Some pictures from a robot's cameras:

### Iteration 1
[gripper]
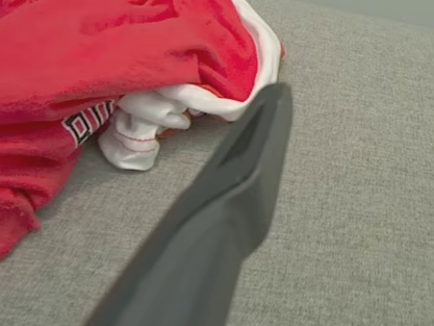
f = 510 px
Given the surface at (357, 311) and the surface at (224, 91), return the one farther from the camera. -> The surface at (224, 91).

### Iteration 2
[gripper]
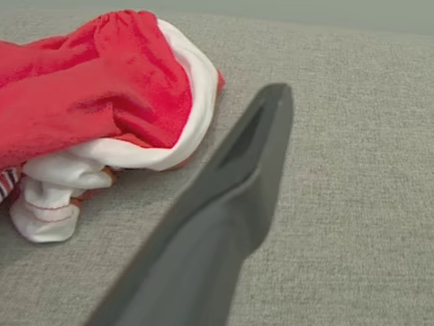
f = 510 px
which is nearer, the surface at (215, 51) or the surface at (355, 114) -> The surface at (355, 114).
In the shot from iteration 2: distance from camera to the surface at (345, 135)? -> 27.4 centimetres.
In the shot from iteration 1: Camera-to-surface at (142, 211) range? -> 24.1 centimetres.

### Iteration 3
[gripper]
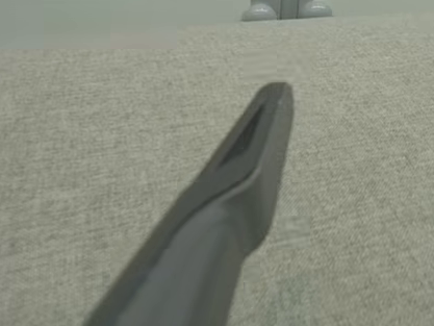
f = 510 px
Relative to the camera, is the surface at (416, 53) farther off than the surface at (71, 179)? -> Yes.
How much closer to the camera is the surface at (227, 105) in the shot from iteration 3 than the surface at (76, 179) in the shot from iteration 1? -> 5.6 centimetres.
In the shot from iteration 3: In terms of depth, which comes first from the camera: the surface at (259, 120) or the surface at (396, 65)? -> The surface at (259, 120).

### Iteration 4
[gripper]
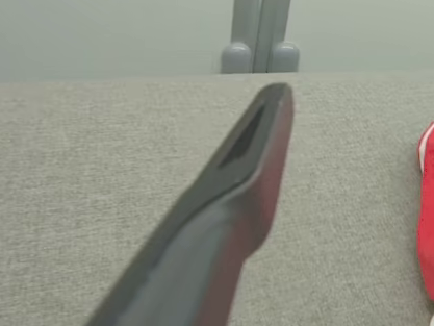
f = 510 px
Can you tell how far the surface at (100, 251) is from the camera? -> 26.3 centimetres.
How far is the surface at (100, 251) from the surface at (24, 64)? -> 47.3 centimetres.

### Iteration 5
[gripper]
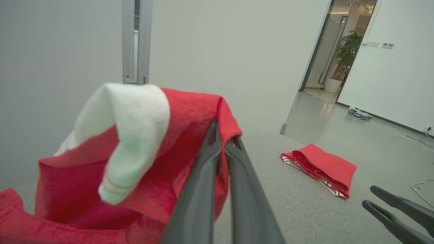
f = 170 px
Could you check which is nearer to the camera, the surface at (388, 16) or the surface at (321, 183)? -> The surface at (321, 183).
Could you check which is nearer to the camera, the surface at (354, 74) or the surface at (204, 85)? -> The surface at (204, 85).
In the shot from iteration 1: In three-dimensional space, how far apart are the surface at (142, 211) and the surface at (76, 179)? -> 3.5 centimetres.
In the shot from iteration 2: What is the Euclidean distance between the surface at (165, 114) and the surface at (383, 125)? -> 11.7 centimetres.
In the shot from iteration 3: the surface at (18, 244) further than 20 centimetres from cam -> No.
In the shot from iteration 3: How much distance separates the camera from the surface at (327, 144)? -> 17.6 centimetres.
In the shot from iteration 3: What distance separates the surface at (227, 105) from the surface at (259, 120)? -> 10.6 centimetres.
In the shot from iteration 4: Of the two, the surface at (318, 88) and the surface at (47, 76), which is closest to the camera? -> The surface at (318, 88).
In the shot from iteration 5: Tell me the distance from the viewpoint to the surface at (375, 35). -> 286.0 centimetres.
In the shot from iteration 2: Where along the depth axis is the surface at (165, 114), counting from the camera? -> 26.6 centimetres.
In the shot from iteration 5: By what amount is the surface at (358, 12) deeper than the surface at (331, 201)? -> 316.1 centimetres.
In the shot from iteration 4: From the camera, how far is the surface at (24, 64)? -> 67.5 centimetres.
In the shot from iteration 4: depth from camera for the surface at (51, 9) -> 63.6 centimetres.
